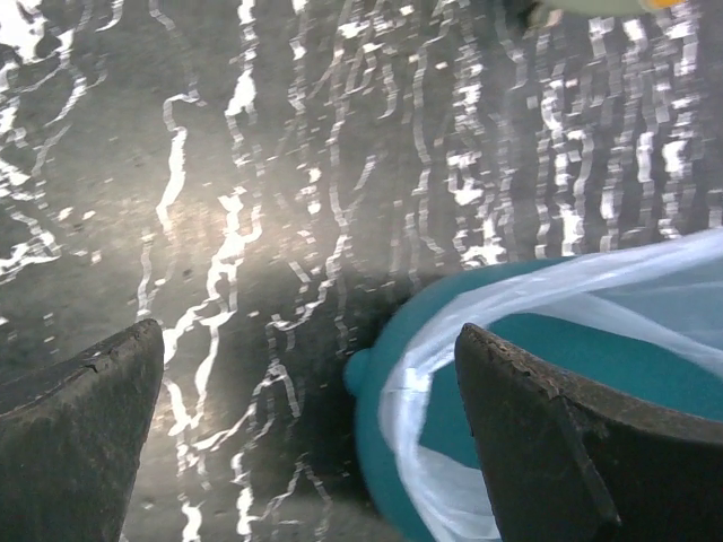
What's the distance to the point at [346, 388] from the camera position? In centimeters, please. No need to be exact. -> 34 centimeters
please estimate depth for the point at [301, 326]
In centimeters, please. No need to be exact. -> 32 centimeters
Quick one: depth of the point at [217, 168]? In centimeters, please. No need to be exact. -> 29 centimeters
Depth reading at the point at [122, 407]? In centimeters, please. No need to be exact. -> 11 centimeters
Please tell me the depth of the point at [202, 308] as seen from the camera. In centimeters, please. No need to be exact. -> 29 centimeters
